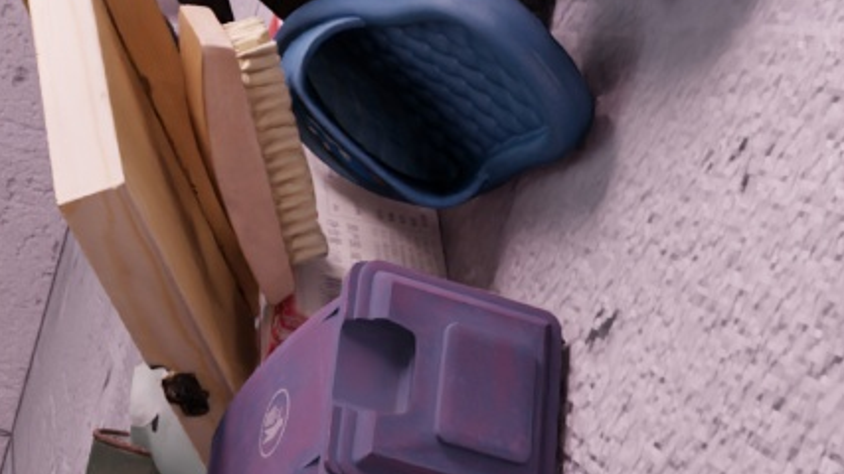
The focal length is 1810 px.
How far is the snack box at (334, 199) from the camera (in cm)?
84.4
